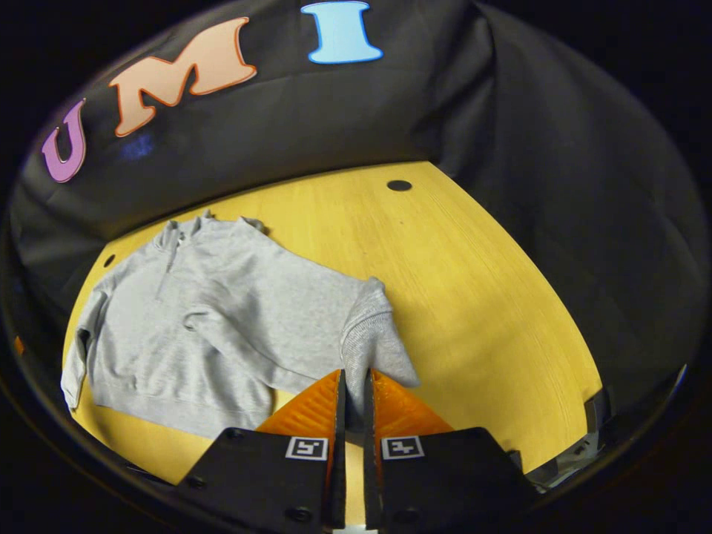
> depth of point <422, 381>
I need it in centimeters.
22.2
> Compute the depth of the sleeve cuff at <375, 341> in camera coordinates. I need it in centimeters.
15.2
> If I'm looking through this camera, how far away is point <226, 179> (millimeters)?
501
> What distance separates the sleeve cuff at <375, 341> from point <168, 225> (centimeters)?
58.3
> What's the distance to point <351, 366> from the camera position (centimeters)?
14.1
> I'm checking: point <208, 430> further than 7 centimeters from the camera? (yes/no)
Yes.
